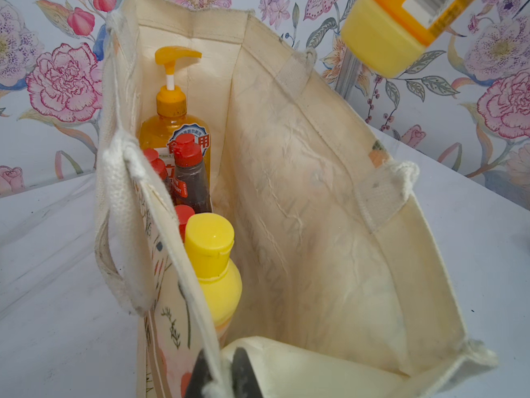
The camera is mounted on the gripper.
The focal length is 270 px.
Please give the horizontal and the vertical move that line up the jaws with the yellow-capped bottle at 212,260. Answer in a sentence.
That's 0.6 centimeters to the left and 0.0 centimeters up.
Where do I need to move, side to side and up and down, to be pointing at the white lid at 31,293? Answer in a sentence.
The camera can't see the white lid from here.
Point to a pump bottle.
174,117
